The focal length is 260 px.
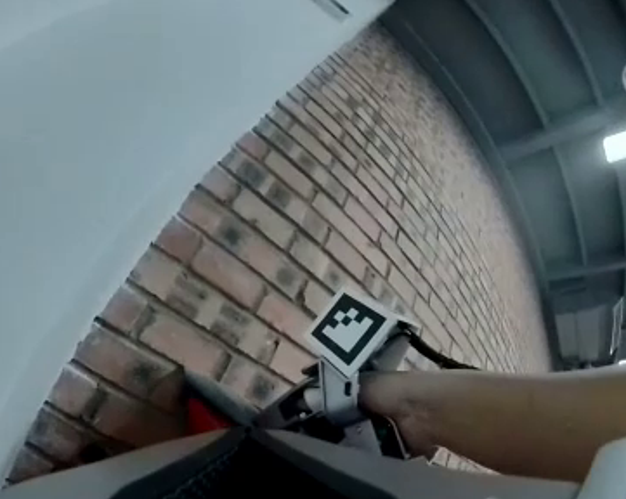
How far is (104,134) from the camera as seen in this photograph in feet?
0.675

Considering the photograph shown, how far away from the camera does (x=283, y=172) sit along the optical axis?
49.5 cm

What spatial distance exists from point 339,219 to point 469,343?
68.7cm

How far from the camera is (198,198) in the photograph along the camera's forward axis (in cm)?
36.8

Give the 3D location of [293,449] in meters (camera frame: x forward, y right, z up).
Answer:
(0.078, -0.003, -0.072)

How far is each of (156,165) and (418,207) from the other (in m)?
0.738

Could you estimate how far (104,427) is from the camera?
194mm

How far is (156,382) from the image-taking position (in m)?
0.253

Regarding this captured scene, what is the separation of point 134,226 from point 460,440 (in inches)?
15.57

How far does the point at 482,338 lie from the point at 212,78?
1.174 m

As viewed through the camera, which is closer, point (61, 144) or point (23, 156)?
point (23, 156)

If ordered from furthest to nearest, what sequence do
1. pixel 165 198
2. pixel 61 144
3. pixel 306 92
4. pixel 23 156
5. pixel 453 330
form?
pixel 453 330
pixel 306 92
pixel 165 198
pixel 61 144
pixel 23 156

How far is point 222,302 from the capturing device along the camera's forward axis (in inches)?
13.51

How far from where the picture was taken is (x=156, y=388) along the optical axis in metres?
0.250

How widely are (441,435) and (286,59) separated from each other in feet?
2.125

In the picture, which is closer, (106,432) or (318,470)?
(318,470)

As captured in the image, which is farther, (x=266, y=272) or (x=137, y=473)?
(x=266, y=272)

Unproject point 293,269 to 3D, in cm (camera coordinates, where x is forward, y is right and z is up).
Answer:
(44.0, -3.1, -3.3)

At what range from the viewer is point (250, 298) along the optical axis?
14.66 inches

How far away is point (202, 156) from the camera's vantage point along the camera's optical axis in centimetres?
37.5

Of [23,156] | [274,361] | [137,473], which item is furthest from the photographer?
[274,361]

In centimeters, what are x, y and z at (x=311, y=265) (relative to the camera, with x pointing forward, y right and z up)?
(46.8, -0.2, -2.9)

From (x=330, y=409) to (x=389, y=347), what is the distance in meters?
0.074
